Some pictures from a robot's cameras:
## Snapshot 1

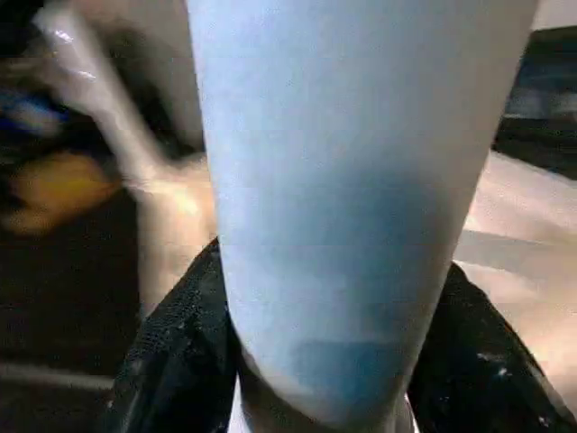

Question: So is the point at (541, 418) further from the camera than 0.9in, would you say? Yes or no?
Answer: yes

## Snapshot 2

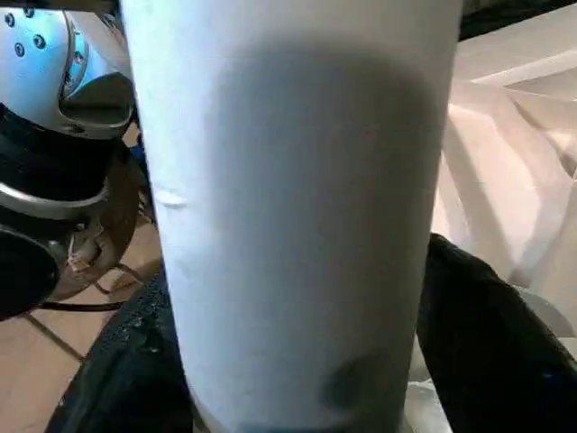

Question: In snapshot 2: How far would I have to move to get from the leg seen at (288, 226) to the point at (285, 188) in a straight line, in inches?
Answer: Looks like 0.2in.

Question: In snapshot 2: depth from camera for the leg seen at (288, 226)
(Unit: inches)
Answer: It's about 1.9in away.

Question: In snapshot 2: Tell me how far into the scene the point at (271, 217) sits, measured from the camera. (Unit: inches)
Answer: Close to 1.9in.

